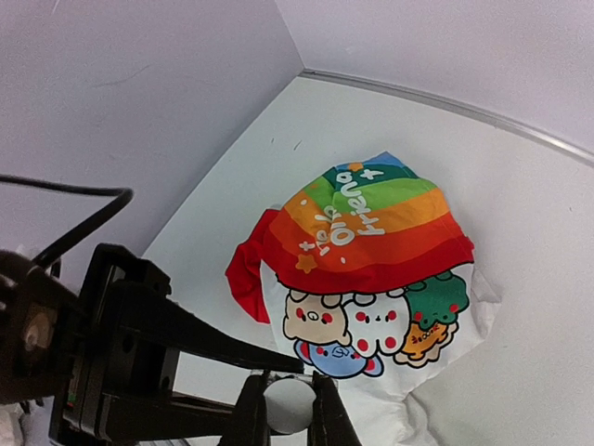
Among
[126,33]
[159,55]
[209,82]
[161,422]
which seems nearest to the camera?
[161,422]

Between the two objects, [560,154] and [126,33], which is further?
[126,33]

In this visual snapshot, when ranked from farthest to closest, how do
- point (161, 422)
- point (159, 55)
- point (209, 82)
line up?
point (209, 82)
point (159, 55)
point (161, 422)

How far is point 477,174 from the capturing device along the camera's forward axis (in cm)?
43.2

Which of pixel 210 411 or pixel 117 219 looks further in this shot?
pixel 117 219

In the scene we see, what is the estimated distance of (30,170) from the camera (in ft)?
1.34

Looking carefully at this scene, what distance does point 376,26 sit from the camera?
508 mm

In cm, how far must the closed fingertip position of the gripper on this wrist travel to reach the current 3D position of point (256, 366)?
3.4

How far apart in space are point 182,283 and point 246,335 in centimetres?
16.9

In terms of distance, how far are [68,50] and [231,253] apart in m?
0.44

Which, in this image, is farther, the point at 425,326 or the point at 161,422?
the point at 425,326

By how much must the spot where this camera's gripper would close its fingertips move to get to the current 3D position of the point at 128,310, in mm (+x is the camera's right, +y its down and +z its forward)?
(-69, -15, 23)

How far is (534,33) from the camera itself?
308 mm

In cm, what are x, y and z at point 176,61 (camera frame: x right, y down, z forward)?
(-21.2, -30.3, 52.2)

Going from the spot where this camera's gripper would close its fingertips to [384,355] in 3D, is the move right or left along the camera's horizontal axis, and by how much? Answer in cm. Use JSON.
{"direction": "right", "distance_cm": 9.6}

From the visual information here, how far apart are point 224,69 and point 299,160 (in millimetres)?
256

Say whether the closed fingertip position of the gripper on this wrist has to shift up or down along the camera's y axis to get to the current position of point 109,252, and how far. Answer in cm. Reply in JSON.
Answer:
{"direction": "up", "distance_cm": 3.8}

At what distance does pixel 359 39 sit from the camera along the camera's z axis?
1.849 ft

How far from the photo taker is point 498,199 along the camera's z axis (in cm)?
39.9

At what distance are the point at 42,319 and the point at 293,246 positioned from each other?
344 mm

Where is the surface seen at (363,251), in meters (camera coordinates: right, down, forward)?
(0.081, 0.030, 0.345)

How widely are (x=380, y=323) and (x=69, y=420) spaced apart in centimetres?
28.0

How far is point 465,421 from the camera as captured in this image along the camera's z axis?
0.935 ft

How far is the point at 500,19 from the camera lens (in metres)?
0.33

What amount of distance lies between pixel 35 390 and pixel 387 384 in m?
0.32

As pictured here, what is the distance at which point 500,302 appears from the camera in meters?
0.33

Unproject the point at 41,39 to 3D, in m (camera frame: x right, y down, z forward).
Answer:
(-0.381, -0.282, 0.328)
